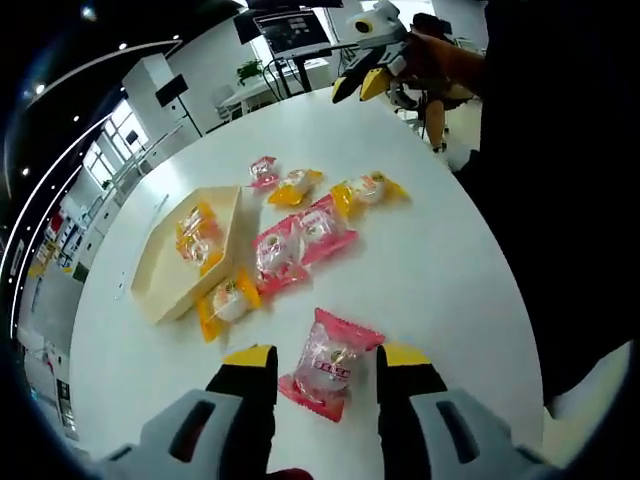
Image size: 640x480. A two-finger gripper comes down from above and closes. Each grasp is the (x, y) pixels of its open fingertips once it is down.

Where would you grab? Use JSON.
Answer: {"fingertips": [[271, 192], [319, 195]]}

